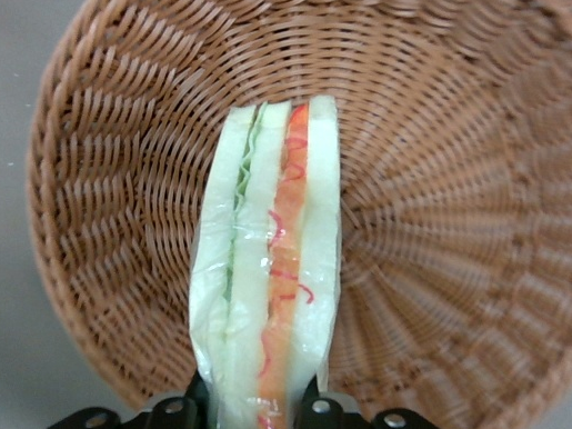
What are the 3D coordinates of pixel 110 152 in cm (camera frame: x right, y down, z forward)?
(-9.3, -3.2, 23.1)

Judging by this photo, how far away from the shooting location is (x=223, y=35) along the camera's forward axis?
0.736ft

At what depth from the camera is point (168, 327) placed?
0.858ft

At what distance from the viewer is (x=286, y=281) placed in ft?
0.452

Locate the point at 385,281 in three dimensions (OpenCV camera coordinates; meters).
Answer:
(0.058, 0.039, 0.248)

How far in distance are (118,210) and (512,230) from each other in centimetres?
22.0

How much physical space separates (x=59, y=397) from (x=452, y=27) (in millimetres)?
346

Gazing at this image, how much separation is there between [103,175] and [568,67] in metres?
0.227

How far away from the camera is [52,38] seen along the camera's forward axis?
0.250m

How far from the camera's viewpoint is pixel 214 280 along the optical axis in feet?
0.454

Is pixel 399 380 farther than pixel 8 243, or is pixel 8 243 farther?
pixel 8 243

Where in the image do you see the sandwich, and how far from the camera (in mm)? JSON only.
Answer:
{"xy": [269, 297], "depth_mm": 136}

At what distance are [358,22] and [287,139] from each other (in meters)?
0.100

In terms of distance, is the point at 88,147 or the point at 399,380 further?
the point at 399,380

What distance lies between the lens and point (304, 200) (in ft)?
0.485

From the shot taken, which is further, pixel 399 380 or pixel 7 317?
pixel 7 317

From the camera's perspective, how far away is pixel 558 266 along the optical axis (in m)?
0.215

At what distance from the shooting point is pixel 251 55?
228 millimetres
